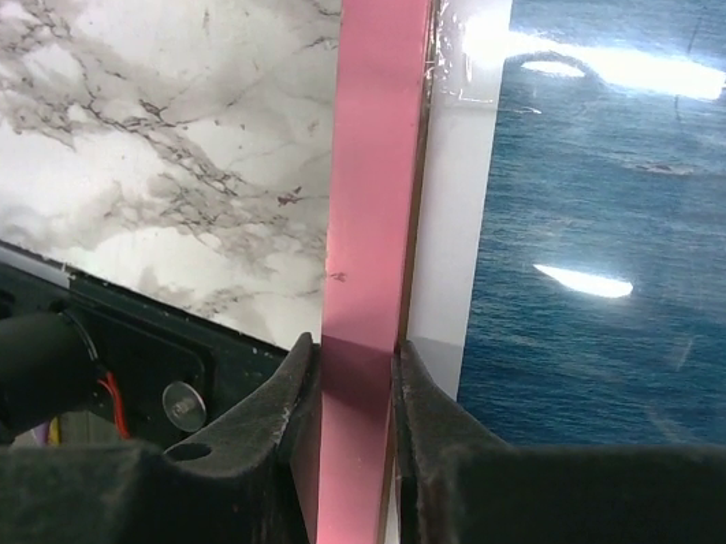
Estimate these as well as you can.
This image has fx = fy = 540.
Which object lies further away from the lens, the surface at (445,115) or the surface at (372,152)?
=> The surface at (445,115).
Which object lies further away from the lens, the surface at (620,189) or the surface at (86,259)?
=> The surface at (86,259).
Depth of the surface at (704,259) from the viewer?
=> Roughly 147 millimetres.
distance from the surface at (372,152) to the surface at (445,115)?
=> Roughly 38 millimetres.
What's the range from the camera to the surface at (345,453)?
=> Roughly 140 millimetres.
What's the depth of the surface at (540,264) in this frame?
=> Roughly 160 millimetres.
